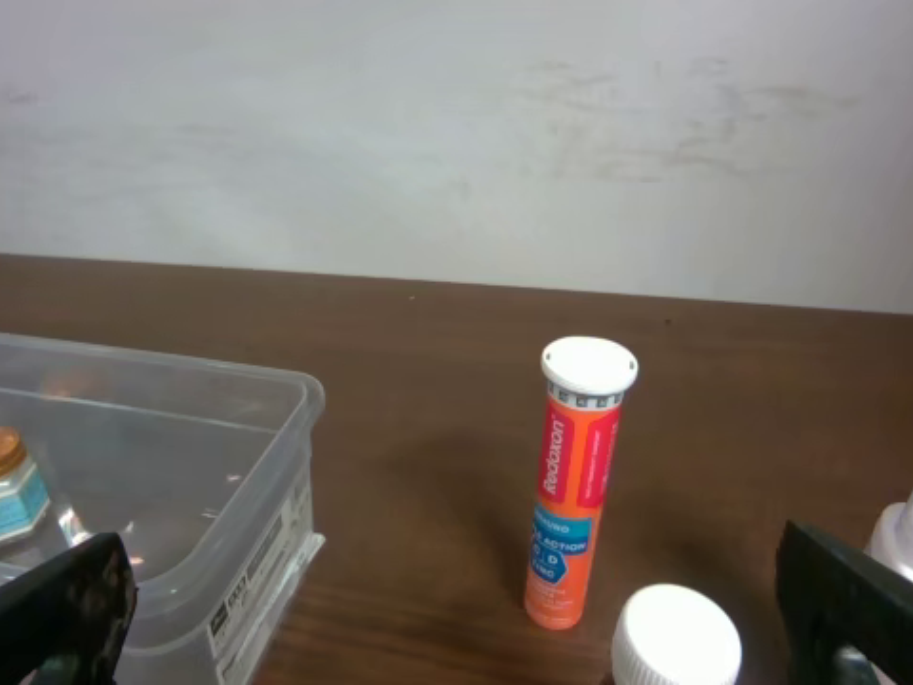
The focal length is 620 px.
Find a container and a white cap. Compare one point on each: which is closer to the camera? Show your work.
Container: at (590, 368), depth ≈ 22.0 cm
White cap: at (674, 638), depth ≈ 15.1 cm
Depths: 15.1 < 22.0
Closer: white cap
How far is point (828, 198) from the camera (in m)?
0.526
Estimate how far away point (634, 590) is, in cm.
29.8
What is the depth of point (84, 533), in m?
0.327
